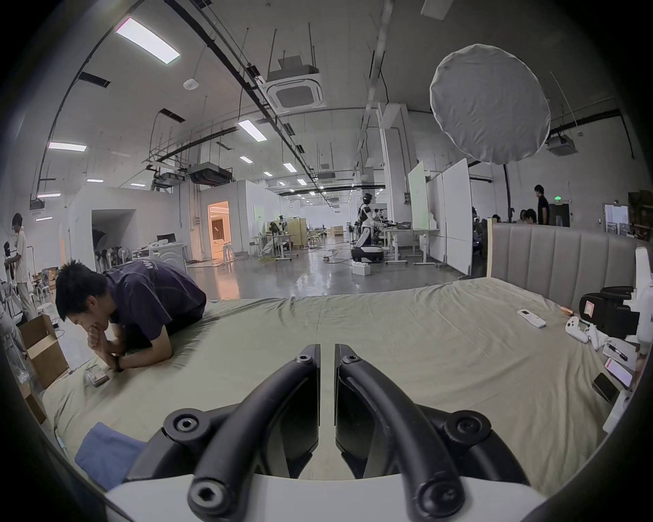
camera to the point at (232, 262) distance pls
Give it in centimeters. 569.9 centimeters
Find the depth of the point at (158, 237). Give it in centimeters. 499.0 centimeters
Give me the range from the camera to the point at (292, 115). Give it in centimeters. 540.0 centimeters
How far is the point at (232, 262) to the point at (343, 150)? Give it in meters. 5.964 meters
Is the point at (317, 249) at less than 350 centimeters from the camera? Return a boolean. false
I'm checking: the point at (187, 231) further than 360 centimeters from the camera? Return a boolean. true
